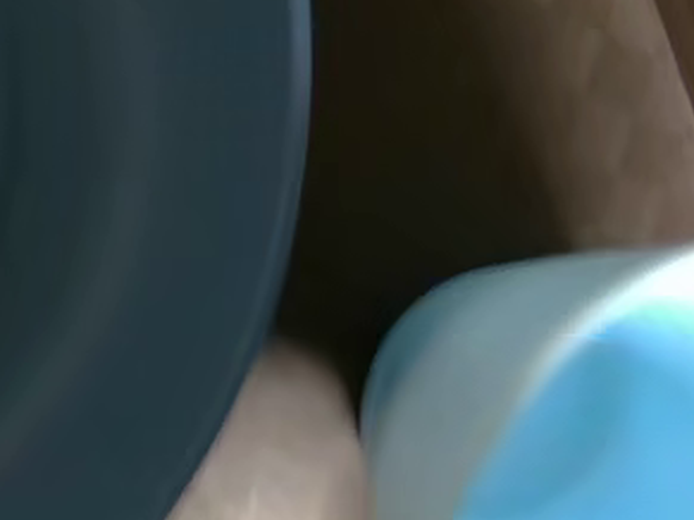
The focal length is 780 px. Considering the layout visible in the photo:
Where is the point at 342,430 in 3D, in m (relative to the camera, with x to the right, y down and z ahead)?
(-0.001, 0.034, 0.152)

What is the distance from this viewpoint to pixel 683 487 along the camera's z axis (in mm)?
129

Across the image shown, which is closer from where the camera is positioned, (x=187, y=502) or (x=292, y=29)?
(x=292, y=29)

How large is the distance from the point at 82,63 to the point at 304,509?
0.089 m

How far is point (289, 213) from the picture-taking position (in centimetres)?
9.8

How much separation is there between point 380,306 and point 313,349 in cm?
1.5

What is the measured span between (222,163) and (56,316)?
0.143 ft

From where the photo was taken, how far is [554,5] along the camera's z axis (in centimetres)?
15.3

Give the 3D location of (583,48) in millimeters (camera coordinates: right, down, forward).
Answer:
(48, -43, 154)

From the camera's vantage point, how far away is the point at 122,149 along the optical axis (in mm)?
125

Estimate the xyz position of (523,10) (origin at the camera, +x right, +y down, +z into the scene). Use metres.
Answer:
(0.035, -0.049, 0.152)

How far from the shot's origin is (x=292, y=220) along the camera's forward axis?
3.88 inches

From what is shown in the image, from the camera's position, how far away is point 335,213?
0.150 m

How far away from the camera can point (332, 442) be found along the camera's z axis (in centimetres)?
15.2

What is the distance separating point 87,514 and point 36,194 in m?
0.058

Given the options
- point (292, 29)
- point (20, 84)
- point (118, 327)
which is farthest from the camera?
point (20, 84)

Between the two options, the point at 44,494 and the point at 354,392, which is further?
the point at 354,392

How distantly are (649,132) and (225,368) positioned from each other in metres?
0.105

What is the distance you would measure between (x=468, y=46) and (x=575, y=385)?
6.9 cm

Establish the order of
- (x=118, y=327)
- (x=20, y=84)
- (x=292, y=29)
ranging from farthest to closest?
(x=20, y=84) → (x=118, y=327) → (x=292, y=29)

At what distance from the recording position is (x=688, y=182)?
159mm

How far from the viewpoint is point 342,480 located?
0.153 m

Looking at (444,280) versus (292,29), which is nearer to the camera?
(292,29)
